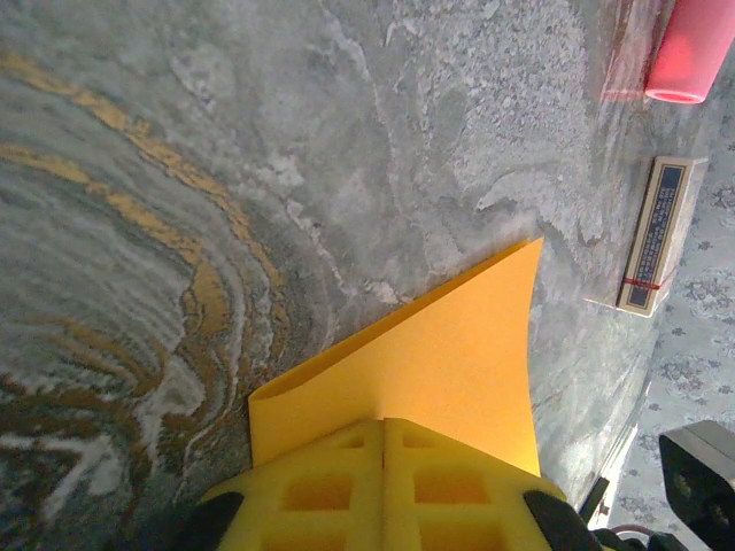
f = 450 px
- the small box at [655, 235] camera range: 24.5 centimeters
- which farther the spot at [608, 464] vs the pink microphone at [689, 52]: the spot at [608, 464]
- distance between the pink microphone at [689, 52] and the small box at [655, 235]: 10.3 centimeters
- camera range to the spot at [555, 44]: 11.2 centimeters
